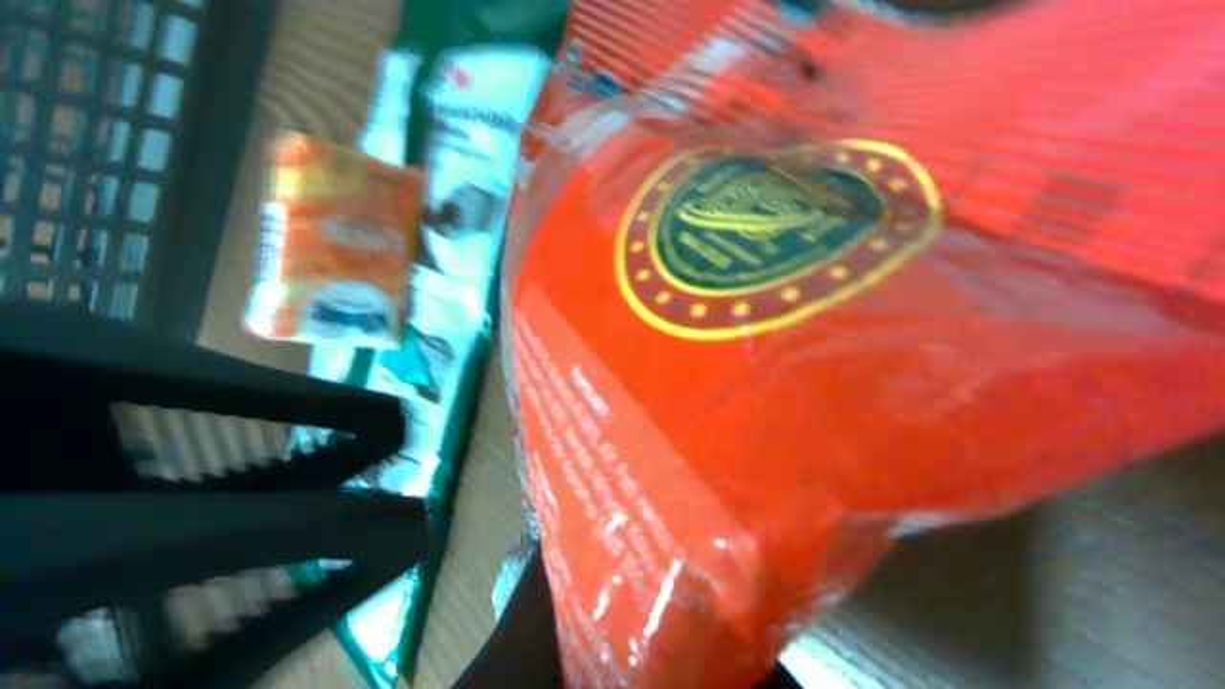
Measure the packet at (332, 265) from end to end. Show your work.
True span ≈ 7.1 cm
Edges: (321, 340), (351, 149)
Apparent span = √((351 - 321)² + (340 - 149)²) = 193 px
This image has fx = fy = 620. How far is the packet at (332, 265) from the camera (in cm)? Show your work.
Distance from the camera = focal length · true span / apparent span = 620 · 7.1 / 193 = 22.8 cm
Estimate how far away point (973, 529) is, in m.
0.126
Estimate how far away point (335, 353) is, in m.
0.295
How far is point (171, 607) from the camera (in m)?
0.103
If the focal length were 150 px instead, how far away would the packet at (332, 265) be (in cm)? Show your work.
Distance from the camera = focal length · true span / apparent span = 150 · 7.1 / 193 = 5.5 cm
